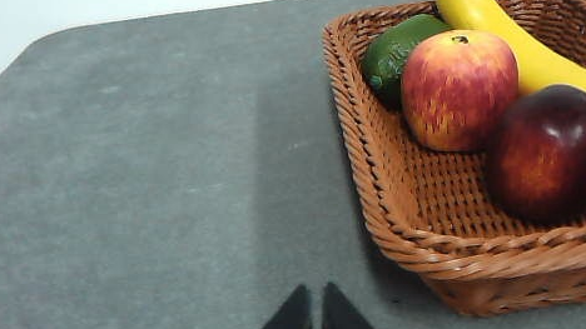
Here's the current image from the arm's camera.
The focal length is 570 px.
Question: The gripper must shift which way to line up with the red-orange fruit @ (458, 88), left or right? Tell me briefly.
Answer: The red-orange fruit @ (458, 88)? right.

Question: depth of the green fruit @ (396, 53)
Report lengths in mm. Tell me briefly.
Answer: It's about 384 millimetres away.

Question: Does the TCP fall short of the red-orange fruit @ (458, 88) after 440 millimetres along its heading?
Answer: No

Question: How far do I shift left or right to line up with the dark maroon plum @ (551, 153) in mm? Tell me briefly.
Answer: For the dark maroon plum @ (551, 153): 106 millimetres right.

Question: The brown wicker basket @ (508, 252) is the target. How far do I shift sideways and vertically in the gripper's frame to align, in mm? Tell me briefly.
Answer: Move 69 millimetres right and 32 millimetres down.

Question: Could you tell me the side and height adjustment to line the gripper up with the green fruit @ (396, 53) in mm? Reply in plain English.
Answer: 52 millimetres right and 7 millimetres up to line up with the green fruit @ (396, 53).

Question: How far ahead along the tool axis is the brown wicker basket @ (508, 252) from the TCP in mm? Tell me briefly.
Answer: Approximately 79 millimetres.

